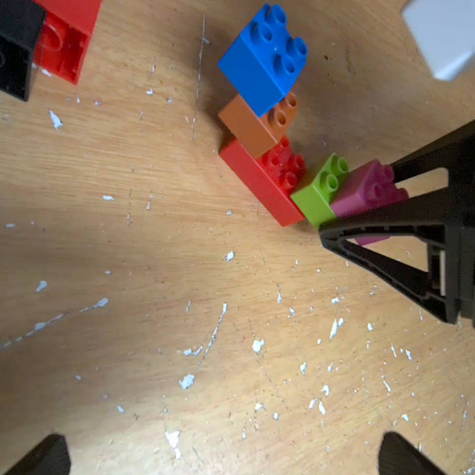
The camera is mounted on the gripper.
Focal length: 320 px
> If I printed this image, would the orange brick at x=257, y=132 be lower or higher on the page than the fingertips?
higher
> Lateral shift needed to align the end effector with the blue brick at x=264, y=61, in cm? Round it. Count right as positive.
+2
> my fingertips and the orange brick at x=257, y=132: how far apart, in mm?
143
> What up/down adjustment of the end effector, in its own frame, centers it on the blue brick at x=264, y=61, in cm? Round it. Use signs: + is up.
+10
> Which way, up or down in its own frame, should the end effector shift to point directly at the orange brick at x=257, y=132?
up
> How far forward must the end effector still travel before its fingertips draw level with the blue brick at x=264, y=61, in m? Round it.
0.11
